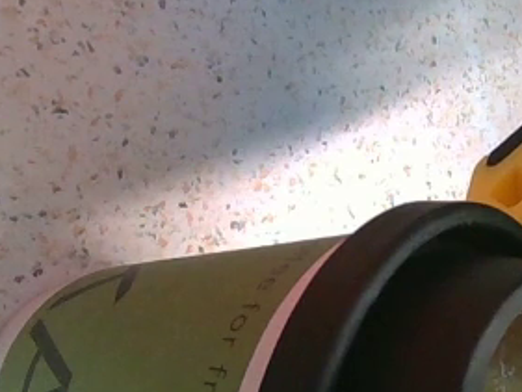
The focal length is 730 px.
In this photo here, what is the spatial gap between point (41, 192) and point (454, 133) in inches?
7.77

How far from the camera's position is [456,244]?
10.7 centimetres

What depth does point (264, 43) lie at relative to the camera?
237 mm

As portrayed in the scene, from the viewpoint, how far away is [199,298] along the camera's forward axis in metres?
0.122

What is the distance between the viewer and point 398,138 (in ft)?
0.943

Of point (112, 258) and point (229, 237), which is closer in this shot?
point (112, 258)

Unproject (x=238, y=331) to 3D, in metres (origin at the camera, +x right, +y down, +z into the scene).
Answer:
(-0.003, 0.020, 0.108)

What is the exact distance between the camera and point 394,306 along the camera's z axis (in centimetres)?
9.3

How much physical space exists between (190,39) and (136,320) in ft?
0.355

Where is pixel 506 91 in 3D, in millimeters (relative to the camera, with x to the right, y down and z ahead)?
(123, -52, 357)

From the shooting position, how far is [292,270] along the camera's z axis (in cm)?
11.4

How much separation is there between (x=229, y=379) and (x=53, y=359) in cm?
5.5

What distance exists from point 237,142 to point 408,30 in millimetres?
110

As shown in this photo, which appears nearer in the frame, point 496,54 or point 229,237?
point 229,237

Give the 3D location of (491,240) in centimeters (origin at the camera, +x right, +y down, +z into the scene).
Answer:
(3.7, 0.7, 11.2)

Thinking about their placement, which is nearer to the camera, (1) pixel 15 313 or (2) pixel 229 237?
(1) pixel 15 313

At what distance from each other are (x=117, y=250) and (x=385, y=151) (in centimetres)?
12.6

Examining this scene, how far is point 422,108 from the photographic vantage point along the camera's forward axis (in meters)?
0.302

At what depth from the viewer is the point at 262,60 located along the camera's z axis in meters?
0.236

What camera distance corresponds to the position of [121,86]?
7.80 inches

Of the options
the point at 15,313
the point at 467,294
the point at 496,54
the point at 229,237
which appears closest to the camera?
the point at 467,294

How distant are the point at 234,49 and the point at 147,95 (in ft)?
0.122

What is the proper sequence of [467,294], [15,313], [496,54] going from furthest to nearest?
[496,54]
[15,313]
[467,294]
